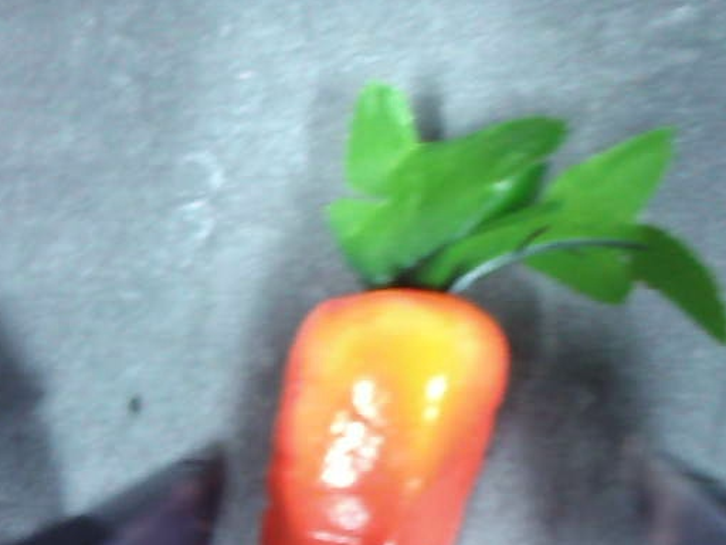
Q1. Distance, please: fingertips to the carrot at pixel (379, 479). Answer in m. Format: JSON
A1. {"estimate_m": 0.030}

